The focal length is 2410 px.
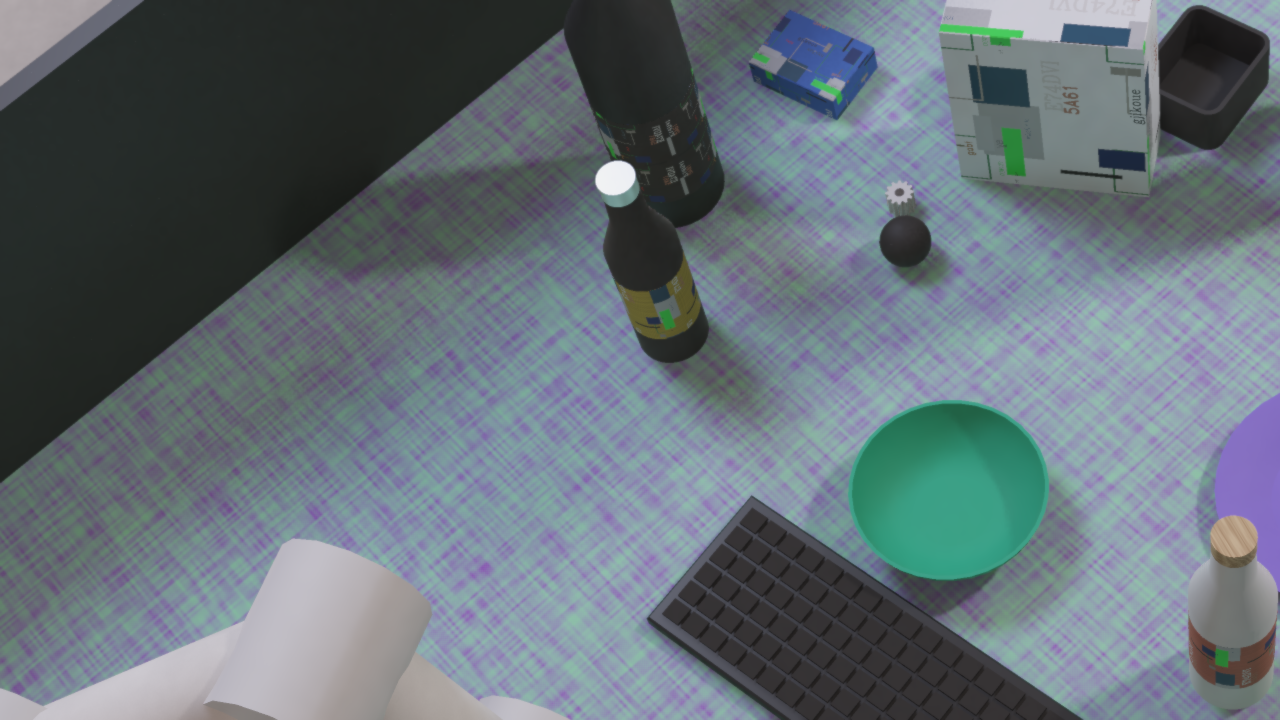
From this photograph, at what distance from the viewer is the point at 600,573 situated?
1906 millimetres

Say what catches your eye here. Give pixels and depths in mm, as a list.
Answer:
- bottle (1232, 619): 1621 mm
- bin (1209, 75): 2017 mm

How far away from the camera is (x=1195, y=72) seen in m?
2.02

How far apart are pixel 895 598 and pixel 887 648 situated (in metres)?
0.04

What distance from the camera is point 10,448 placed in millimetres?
2044

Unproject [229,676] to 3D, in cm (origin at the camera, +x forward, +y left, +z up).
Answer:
(143.4, 24.5, -18.9)

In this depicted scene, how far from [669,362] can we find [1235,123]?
507mm

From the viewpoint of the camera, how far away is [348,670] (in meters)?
1.43

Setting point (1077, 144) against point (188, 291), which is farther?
point (188, 291)

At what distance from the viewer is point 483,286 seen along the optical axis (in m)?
2.06

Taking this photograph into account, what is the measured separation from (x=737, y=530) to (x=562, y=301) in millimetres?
281

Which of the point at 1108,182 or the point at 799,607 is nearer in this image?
the point at 799,607

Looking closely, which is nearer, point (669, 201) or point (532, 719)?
point (532, 719)

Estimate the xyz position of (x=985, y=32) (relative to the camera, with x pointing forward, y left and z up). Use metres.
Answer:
(1.838, -0.264, 0.250)

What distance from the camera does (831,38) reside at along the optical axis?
2.08 meters

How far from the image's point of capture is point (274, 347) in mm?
2076

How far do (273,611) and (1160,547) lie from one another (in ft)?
2.36

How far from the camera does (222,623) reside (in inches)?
76.86
